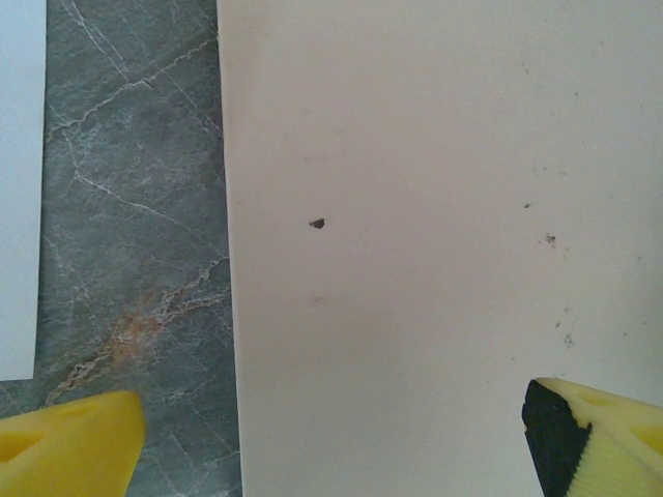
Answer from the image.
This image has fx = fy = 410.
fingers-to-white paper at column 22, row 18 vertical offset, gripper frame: 0.080 m up
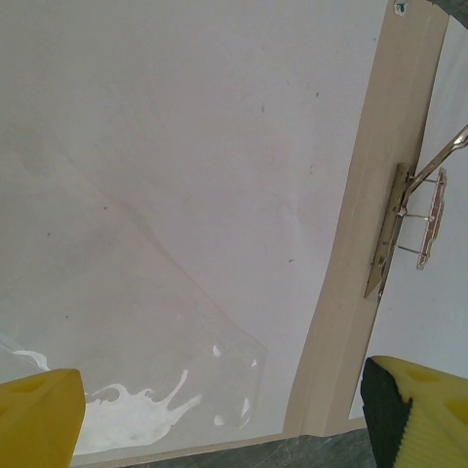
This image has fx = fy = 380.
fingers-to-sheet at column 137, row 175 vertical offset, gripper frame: 0.018 m up
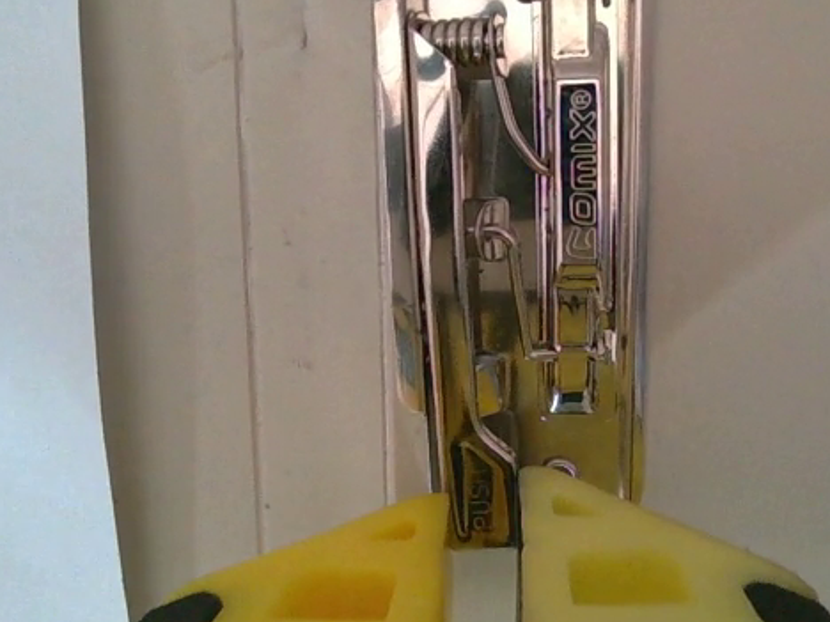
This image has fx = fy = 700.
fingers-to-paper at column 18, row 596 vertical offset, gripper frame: 0.023 m down
